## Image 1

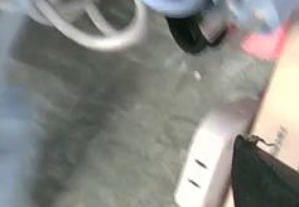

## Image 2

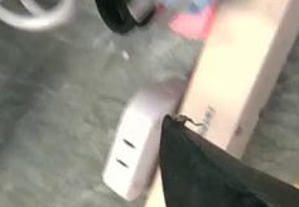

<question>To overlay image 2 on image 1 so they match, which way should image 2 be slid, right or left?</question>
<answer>right</answer>
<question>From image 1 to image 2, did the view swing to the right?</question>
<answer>yes</answer>
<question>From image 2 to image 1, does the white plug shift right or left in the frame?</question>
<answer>right</answer>
